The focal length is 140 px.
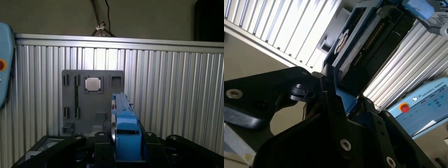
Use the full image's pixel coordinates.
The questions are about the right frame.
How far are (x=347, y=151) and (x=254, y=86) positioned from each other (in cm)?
5.9

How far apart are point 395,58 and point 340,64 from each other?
14.70 inches

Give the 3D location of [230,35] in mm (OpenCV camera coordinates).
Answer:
(-927, -427, 1202)

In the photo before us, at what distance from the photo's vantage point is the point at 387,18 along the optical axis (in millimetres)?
114

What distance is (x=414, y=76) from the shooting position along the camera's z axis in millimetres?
498

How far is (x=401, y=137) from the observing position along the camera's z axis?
0.310ft

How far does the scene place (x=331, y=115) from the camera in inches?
3.03

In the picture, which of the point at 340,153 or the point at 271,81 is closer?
the point at 340,153

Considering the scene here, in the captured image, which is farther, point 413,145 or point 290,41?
point 290,41

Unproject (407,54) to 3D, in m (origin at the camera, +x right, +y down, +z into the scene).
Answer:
(0.238, -0.097, 0.458)

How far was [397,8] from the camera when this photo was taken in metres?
0.110

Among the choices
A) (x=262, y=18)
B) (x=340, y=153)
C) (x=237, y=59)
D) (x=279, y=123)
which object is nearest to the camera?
(x=340, y=153)

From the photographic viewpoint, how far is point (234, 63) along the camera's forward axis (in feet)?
4.312

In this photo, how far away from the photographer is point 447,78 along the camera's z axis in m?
0.465

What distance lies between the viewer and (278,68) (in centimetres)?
133.1

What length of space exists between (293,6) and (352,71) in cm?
35.7

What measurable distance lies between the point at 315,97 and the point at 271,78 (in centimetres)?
3.6
